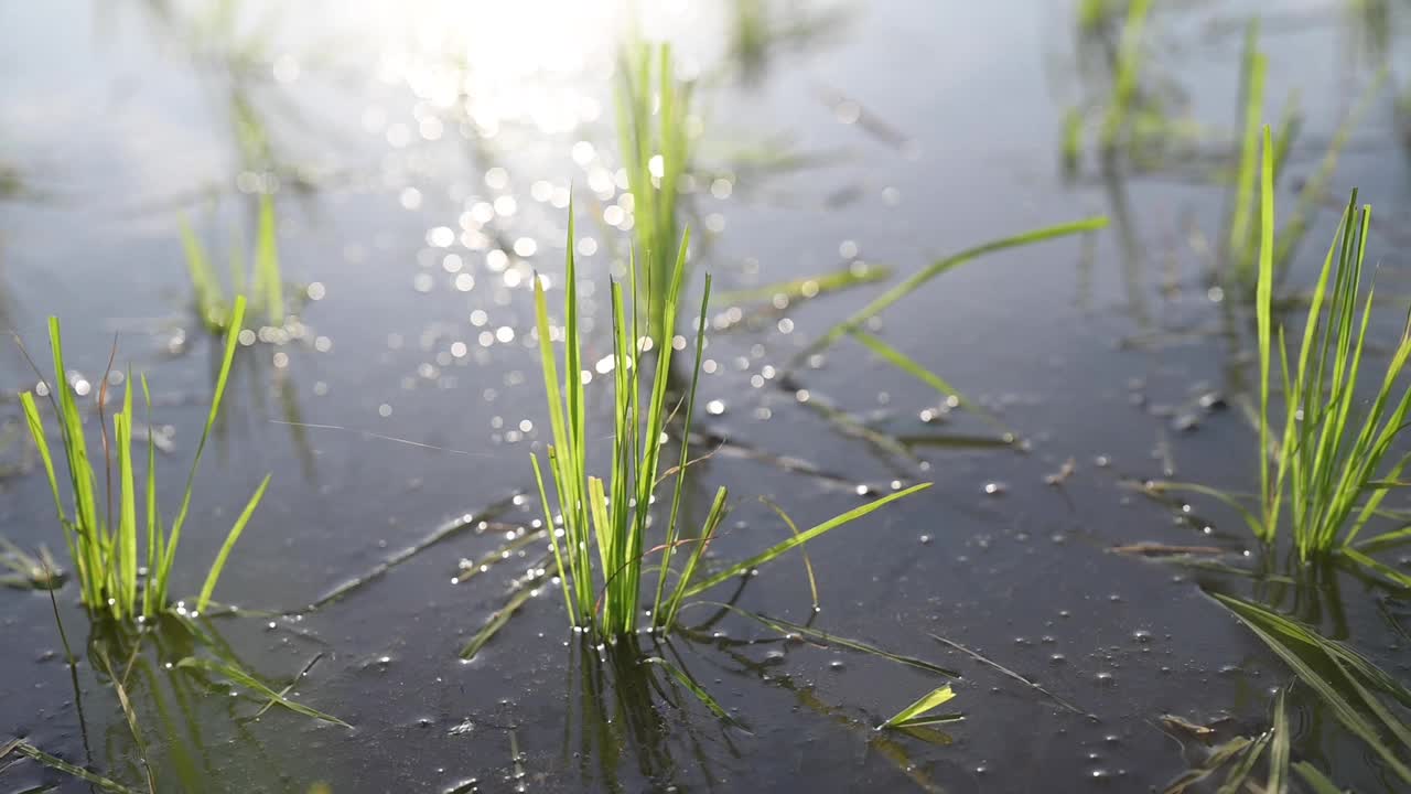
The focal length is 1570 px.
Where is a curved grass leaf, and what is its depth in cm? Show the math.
Location: (800, 540)
Endpoints: (685, 593), (930, 483)
Apparent size = √((930 − 685)² + (593 − 483)²) = 269 px
True size ≈ 11.5 cm
Depth = focal length × true size / apparent size = 1570 × 11.5 / 269 = 67.1 cm
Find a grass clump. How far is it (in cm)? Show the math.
Location: (634, 468)
Endpoints: (570, 210), (659, 629)
Apparent size = √((659 − 570)² + (629 − 210)²) = 428 px
True size ≈ 18.0 cm
Depth = focal length × true size / apparent size = 1570 × 18.0 / 428 = 66.0 cm
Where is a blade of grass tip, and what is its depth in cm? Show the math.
Location: (1263, 330)
Endpoints: (1266, 126), (1266, 542)
Apparent size = 542 − 126 = 416 px
True size ≈ 17.9 cm
Depth = focal length × true size / apparent size = 1570 × 17.9 / 416 = 67.6 cm
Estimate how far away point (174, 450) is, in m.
0.849
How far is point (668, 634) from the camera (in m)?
0.687
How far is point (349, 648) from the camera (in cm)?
68.9
